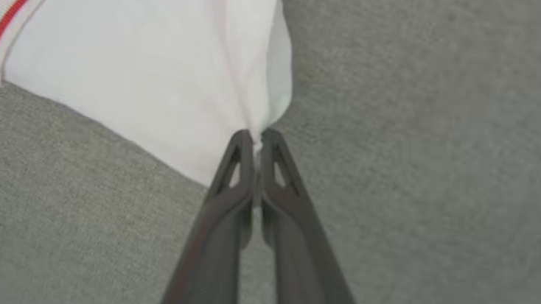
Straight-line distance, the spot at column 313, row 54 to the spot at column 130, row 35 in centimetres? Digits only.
7.5
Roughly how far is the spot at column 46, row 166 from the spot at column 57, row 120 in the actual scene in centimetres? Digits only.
2.2
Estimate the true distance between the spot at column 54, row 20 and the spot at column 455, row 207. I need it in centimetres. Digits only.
18.3
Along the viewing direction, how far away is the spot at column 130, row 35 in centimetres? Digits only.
14.0
